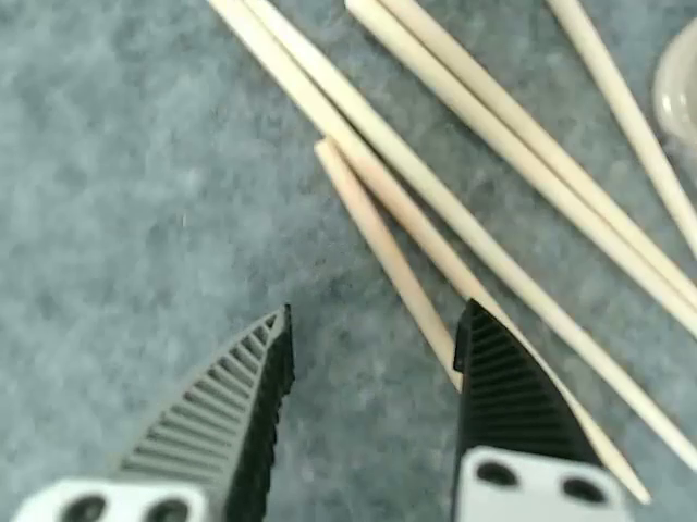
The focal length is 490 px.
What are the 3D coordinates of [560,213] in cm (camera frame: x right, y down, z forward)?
(6.0, -1.4, 13.9)

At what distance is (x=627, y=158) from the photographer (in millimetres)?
139

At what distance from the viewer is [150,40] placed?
11.7cm

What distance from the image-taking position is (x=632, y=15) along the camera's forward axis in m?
0.134

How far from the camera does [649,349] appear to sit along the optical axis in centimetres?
14.9

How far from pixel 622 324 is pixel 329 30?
0.385 feet

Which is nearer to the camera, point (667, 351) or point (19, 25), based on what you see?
point (19, 25)

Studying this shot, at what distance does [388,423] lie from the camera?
0.140 meters

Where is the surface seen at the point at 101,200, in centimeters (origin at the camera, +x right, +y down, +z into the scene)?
(-6.1, -1.5, 12.1)

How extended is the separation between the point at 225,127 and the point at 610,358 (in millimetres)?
125

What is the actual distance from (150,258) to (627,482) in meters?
0.154

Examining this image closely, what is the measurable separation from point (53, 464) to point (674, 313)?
178mm

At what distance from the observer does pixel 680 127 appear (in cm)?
13.7

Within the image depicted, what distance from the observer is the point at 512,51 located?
0.131 metres

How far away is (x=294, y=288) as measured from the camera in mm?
131

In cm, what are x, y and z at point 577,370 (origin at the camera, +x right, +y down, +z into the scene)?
(6.8, 3.1, 14.6)

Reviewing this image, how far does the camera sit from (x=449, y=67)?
0.417 feet

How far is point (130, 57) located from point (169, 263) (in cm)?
5.0

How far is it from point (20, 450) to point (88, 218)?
0.064 meters
